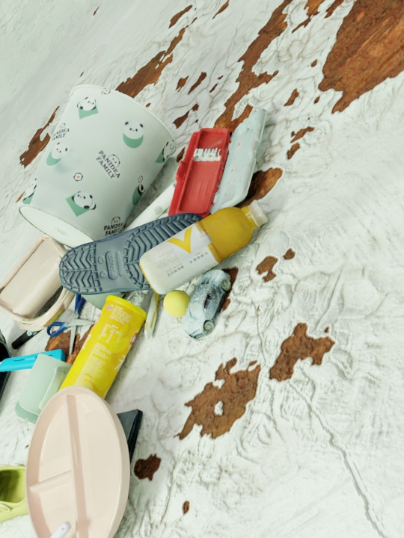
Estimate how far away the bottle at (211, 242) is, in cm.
97.4
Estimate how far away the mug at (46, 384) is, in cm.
110.3
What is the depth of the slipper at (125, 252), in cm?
108.2
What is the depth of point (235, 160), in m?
1.083
